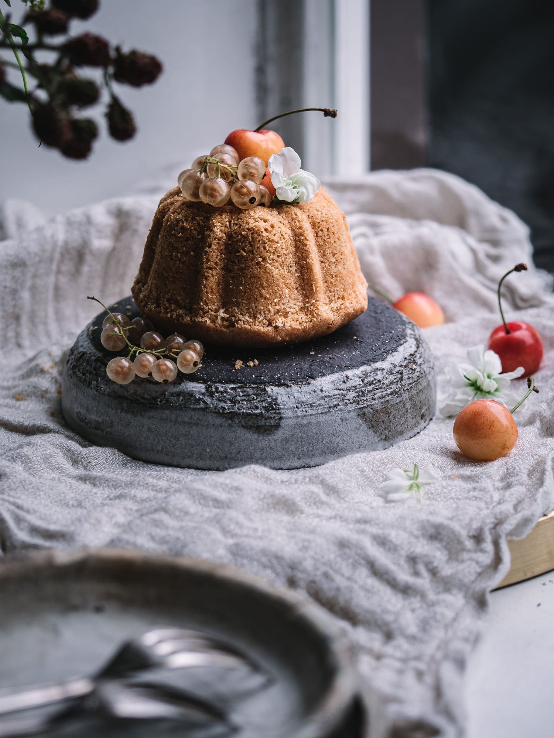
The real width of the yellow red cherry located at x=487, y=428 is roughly 0.024m.
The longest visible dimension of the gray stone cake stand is 0.140m.
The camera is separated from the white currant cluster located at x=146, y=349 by 0.436m.
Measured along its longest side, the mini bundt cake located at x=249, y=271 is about 0.086m.
